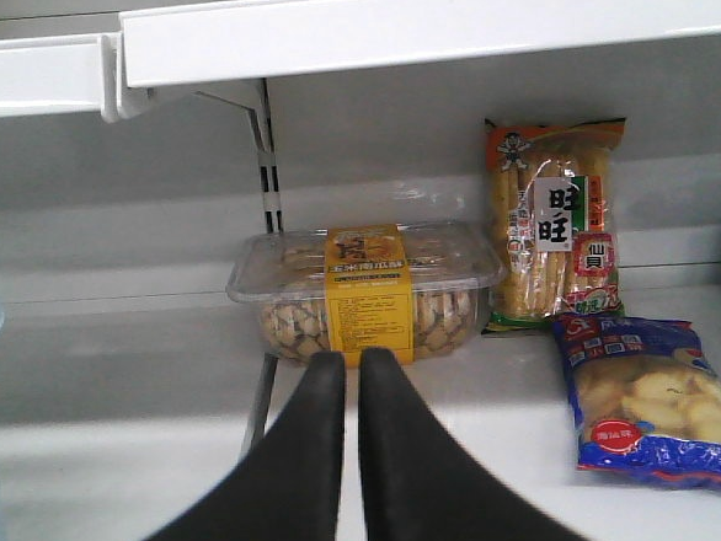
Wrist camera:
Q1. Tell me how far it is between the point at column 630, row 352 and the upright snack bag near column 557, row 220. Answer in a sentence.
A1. The direct distance between the point at column 630, row 352 and the upright snack bag near column 557, row 220 works out to 14.7 centimetres.

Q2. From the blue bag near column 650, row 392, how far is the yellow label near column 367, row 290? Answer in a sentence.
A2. From the blue bag near column 650, row 392 to the yellow label near column 367, row 290 it is 21.8 centimetres.

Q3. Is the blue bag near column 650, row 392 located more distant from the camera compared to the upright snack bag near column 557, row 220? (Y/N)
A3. N

